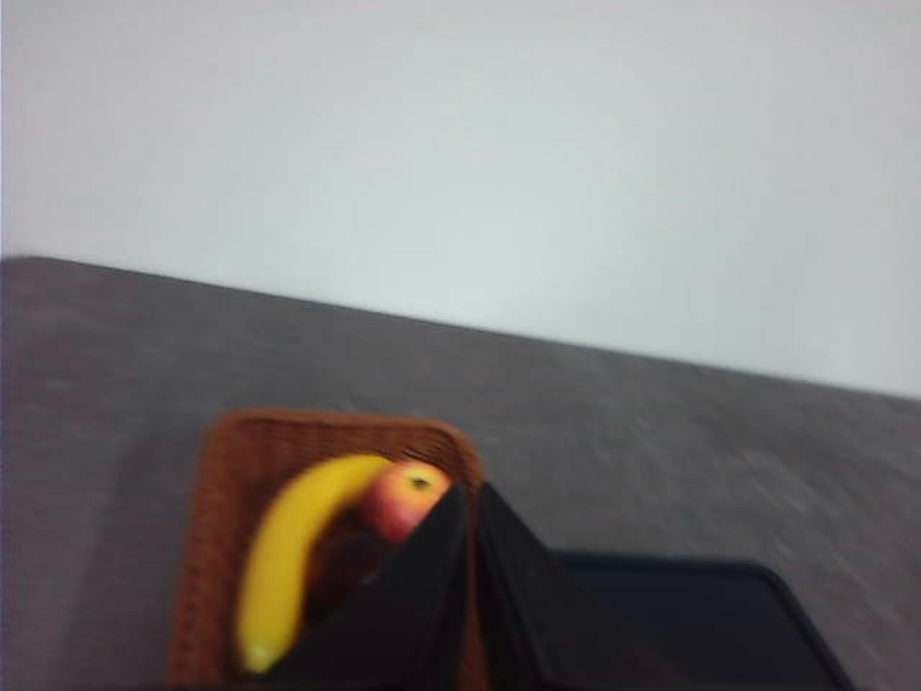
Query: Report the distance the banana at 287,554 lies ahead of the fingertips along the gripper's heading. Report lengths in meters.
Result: 0.219
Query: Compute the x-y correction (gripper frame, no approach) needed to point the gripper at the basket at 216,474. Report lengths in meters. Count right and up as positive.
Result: -0.163, -0.152
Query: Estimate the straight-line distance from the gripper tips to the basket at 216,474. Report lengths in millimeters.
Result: 340
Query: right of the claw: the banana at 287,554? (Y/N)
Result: N
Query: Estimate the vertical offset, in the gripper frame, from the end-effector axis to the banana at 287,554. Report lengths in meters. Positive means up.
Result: -0.184
